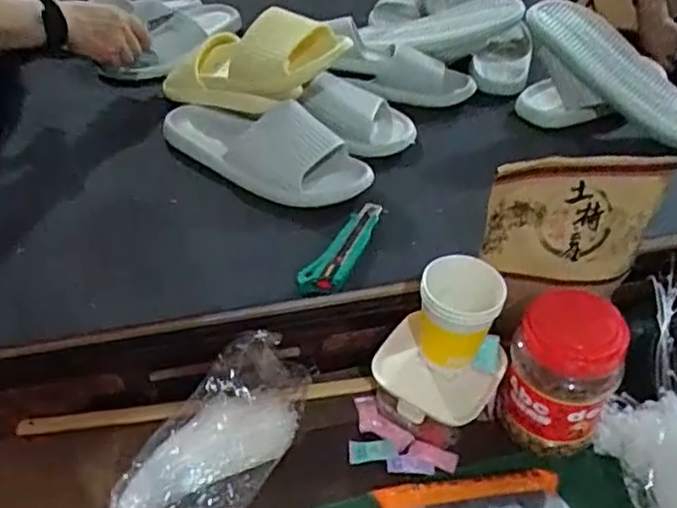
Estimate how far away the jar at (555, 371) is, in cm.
58.0
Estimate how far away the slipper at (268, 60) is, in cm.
80.3
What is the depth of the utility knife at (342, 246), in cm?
65.2
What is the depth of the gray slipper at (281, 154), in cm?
76.8
